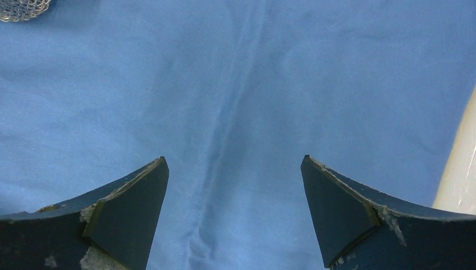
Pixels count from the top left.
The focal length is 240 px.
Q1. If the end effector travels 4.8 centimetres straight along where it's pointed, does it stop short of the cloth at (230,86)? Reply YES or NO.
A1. YES.

